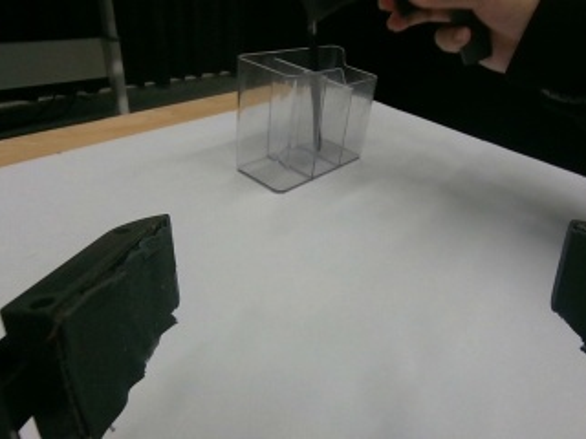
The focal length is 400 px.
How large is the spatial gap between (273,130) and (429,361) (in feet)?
0.687

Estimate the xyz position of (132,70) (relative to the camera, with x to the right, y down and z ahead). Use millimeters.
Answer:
(-868, -816, 2247)

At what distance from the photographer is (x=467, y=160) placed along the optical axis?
0.450 meters

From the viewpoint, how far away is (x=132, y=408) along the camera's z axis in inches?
7.30

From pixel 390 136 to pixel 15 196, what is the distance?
0.379m

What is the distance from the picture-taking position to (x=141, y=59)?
2.249m

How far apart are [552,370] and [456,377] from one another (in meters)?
0.062

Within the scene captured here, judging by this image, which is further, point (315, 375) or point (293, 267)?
point (293, 267)

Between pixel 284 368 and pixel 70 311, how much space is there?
0.163 meters

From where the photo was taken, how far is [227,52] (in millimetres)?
2581

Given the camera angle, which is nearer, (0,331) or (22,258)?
(0,331)

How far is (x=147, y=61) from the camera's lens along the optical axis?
2.277 meters

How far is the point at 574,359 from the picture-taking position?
0.737 ft

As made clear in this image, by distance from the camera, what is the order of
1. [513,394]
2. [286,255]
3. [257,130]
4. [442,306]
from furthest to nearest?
[257,130] > [286,255] > [442,306] > [513,394]

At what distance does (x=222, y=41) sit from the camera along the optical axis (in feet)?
8.254

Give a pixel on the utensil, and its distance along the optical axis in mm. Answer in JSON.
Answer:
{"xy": [314, 101], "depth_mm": 320}

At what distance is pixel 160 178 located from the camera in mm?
353

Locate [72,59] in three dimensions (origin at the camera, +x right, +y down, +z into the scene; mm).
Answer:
(-838, -613, 1589)

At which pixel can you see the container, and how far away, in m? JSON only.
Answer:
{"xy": [290, 150], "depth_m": 0.332}
